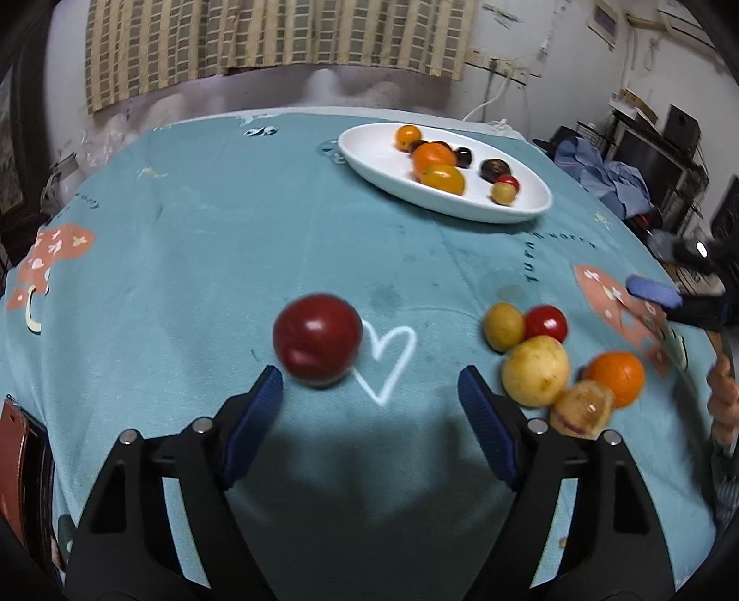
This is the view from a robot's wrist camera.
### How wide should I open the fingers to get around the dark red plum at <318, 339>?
In reality, the dark red plum at <318, 339> is 3.9 cm wide.

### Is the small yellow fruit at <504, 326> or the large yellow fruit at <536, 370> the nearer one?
Between the small yellow fruit at <504, 326> and the large yellow fruit at <536, 370>, the lens is nearest to the large yellow fruit.

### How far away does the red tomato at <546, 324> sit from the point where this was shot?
The z-distance from the camera to the red tomato at <546, 324> is 14.4 cm.

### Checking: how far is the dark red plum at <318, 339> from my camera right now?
From the lens, the dark red plum at <318, 339> is about 11.3 cm away.

